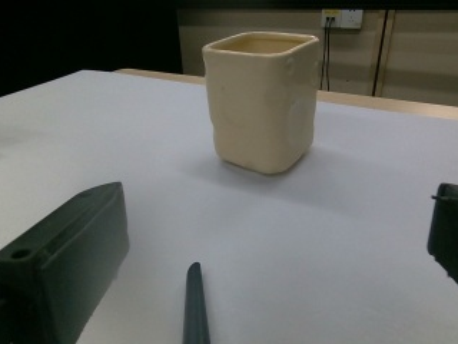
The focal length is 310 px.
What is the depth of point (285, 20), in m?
1.430
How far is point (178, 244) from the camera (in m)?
0.221
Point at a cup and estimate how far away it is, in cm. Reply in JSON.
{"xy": [261, 63], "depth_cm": 22.6}
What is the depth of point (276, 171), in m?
0.279
